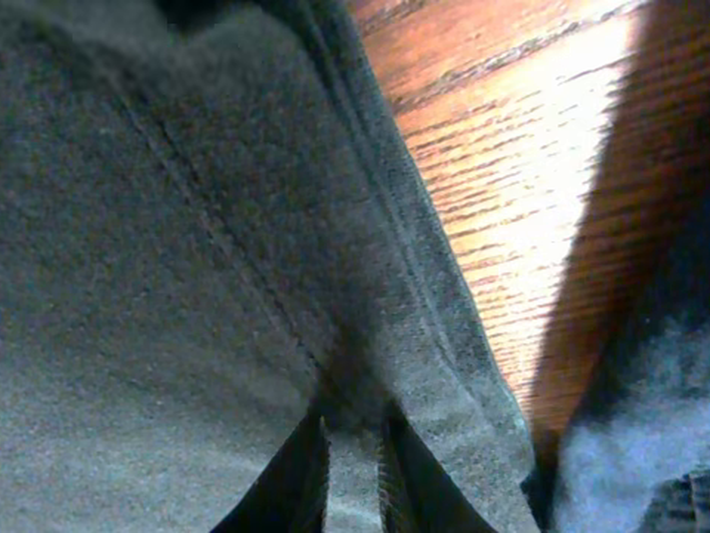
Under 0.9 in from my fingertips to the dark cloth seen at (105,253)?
nope

